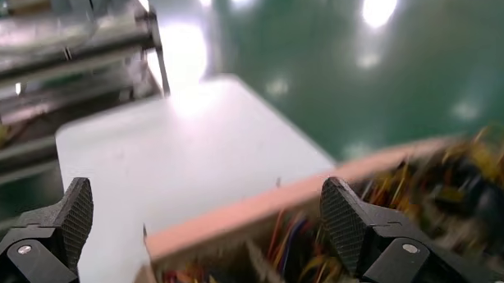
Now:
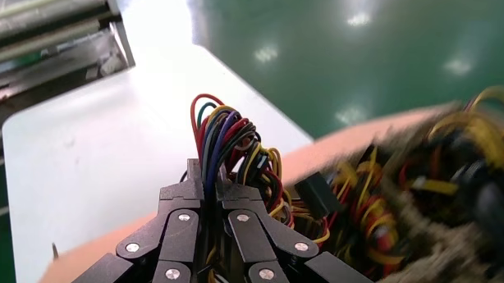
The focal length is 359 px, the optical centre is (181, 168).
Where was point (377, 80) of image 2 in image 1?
[386, 118]
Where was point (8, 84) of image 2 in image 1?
[45, 100]
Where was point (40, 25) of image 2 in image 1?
[90, 50]
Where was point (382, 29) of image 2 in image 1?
[391, 71]
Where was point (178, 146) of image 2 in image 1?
[217, 161]
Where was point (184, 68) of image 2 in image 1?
[219, 95]
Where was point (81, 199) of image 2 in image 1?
[132, 201]
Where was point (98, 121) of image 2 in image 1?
[144, 136]
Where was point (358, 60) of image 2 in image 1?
[368, 98]
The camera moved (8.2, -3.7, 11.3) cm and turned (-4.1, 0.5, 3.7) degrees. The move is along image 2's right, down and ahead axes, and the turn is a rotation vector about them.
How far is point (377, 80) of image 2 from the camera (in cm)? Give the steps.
Match in image 1: (386, 118)
Lens distortion: small
Corrected for the turn = (386, 118) rotated by (4.1, -0.5, -3.7) degrees = (380, 79)
Parallax in x = 380 − 377 = 3 px, too small to triangulate
Estimated depth ≈ 203.3 cm
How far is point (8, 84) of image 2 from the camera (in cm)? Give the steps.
Match in image 1: (45, 100)
Lens distortion: small
Corrected for the turn = (45, 100) rotated by (4.1, -0.5, -3.7) degrees = (34, 82)
Parallax in x = 34 − 8 = 26 px
Pixels from centre = 34 − 181 = -147 px
Depth = (focal length × move right − pixels from centre × move ahead) / parallax = (359 × 8.2 − (-147) × 11.3) / 26 = (2943.8 − (-1661.1)) / 26 = 4604.9 / 26 = 177.1 cm
